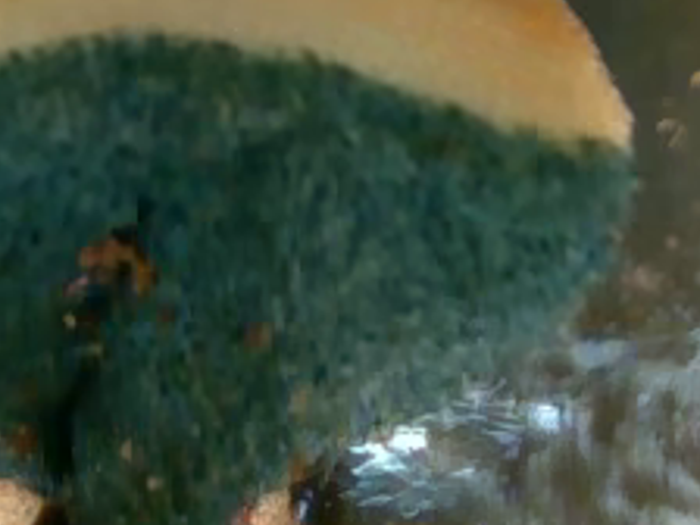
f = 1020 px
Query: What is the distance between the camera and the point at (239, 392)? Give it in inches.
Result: 3.1 inches
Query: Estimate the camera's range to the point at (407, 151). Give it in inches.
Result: 3.1 inches
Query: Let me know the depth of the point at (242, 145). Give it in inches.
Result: 2.9 inches
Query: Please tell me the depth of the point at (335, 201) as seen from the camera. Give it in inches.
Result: 3.1 inches
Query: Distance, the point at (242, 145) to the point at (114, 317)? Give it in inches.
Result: 0.6 inches
